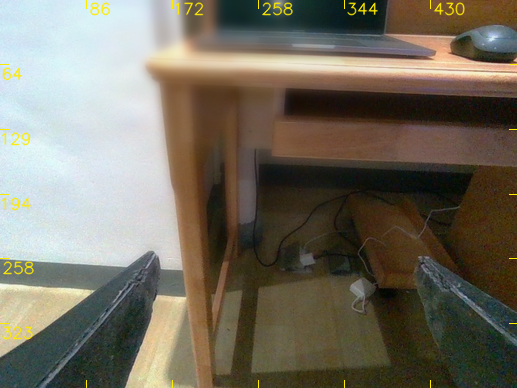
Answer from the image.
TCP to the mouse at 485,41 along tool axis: 35 centimeters
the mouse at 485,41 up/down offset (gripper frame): 4 centimeters up
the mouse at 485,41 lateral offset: 27 centimeters right
